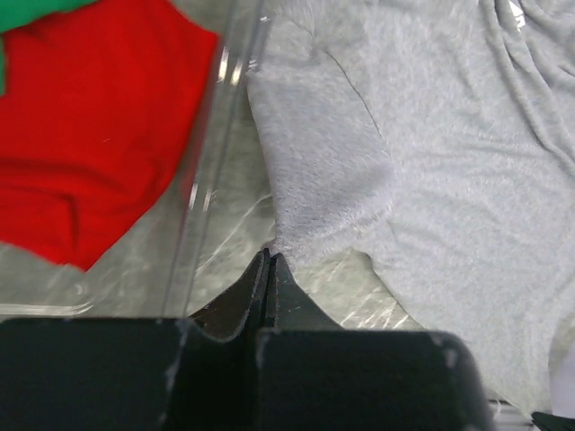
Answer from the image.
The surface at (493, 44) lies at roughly 39 centimeters from the camera.
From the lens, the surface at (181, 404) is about 4 centimeters away.
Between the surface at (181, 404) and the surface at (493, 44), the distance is 48 centimeters.
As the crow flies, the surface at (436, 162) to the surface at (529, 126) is 16 centimeters.
